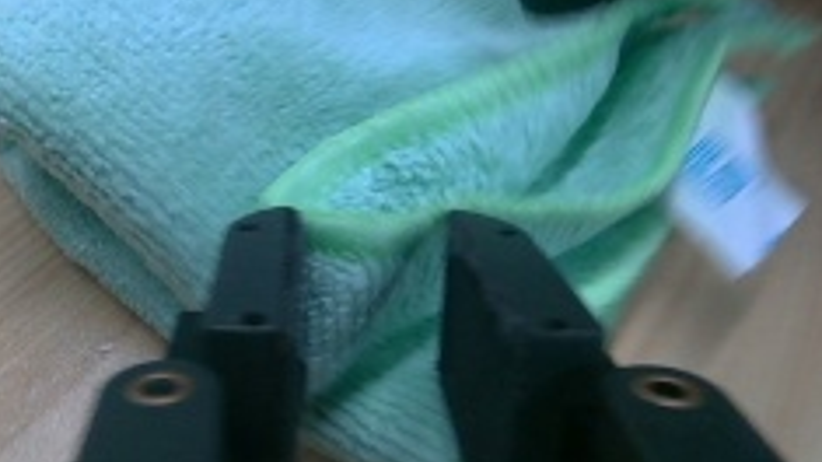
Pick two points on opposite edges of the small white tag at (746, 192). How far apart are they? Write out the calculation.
Physical span ~ 2.3 cm
Edges: (695, 137), (783, 232)
Span in pixels = sqrt((783 - 695)**2 + (232 - 137)**2) = 129 px
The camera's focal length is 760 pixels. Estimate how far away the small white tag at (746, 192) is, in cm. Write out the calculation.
Depth = focal length * physical span / span in pixels = 760 * 2.3 / 129 = 13.6 cm
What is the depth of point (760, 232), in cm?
13.6
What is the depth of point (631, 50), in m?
0.151
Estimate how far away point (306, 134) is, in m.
0.112
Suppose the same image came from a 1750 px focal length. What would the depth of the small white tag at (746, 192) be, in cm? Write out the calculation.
Depth = focal length * physical span / span in pixels = 1750 * 2.3 / 129 = 31.2 cm
